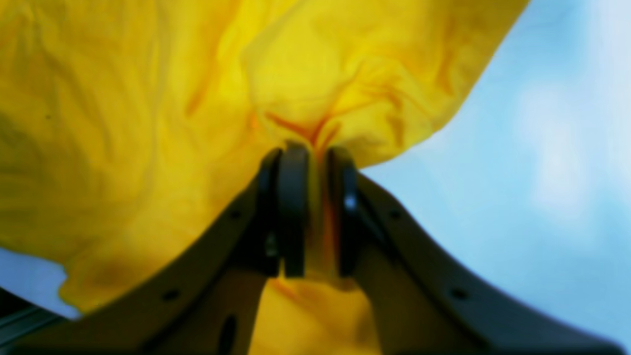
- distance from camera to pixel (328, 74): 12.7 cm
- 3D dist pixel (328, 74) to pixel (399, 77): 2.9 cm
- depth at pixel (399, 77): 12.3 cm
- camera-to-pixel (316, 71) distance: 12.7 cm
- pixel (207, 293) → pixel (316, 71) length: 9.7 cm
- which nearer pixel (207, 293) or pixel (349, 86): Pixel (207, 293)
